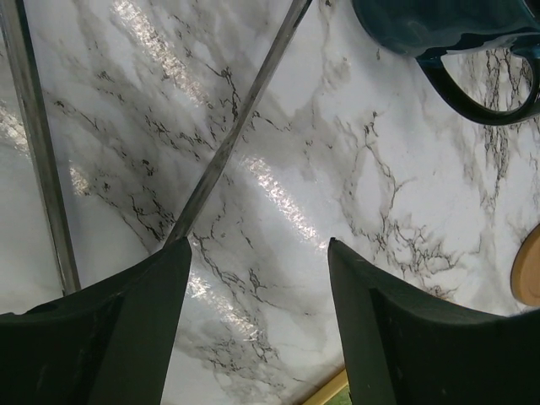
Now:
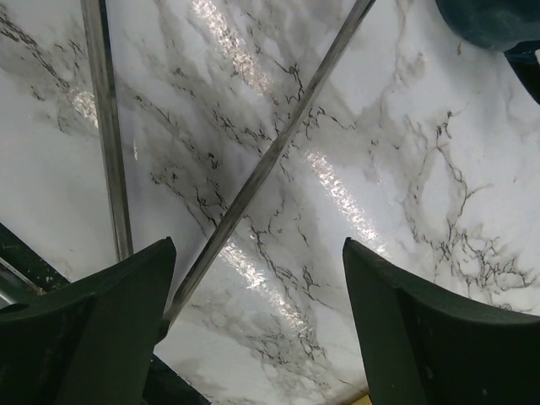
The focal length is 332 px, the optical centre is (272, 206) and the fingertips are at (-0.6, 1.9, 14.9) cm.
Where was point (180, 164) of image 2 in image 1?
[111, 173]
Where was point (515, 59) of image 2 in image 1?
[425, 64]
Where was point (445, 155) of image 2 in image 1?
[373, 152]
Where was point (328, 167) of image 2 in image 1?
[267, 168]
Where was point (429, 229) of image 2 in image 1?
[365, 222]
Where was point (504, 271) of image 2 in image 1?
[433, 256]
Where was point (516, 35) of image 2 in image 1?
[424, 42]
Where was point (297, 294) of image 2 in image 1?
[245, 297]
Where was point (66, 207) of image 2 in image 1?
out of view
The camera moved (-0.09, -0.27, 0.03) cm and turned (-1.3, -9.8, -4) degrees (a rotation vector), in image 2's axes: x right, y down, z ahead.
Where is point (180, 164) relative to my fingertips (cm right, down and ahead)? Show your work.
In image 1: (111, 173)
Lens distortion: small
Corrected for the turn = (111, 173) rotated by (1.3, 9.8, 4) degrees = (179, 159)
Shift in y = 159 − 164 = -5 px, too small to triangulate
Depth by eye ≈ 16.5 cm
Right of the camera = (x − centre x) × depth / focal length = (180 − 272) × 16.5 / 332 = -4.6 cm
Down from the camera = (y − centre y) × depth / focal length = (164 − 206) × 16.5 / 332 = -2.1 cm
From the fingertips = (right, down, depth) − fingertips = (-4.6, -2.1, 16.5) − (-0.6, 1.9, 14.9) = (-4.0, -4.0, 1.6) cm
Would closing now pinch that exact spot? no
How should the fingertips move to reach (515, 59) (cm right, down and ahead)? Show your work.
In image 1: (425, 64)
Lens distortion: small
Corrected for the turn = (425, 64) rotated by (1.3, 9.8, 4) degrees = (514, 54)
Shift in y = 54 − 59 = -5 px, too small to triangulate
Depth by eye ≈ 16.0 cm
Right of the camera ≈ 11.9 cm
Down from the camera ≈ -7.2 cm
From the fingertips = (right, down, depth) − fingertips = (11.9, -7.2, 16.0) − (-0.6, 1.9, 14.9) = (12.5, -9.1, 1.1) cm
Would closing now pinch that exact spot? no
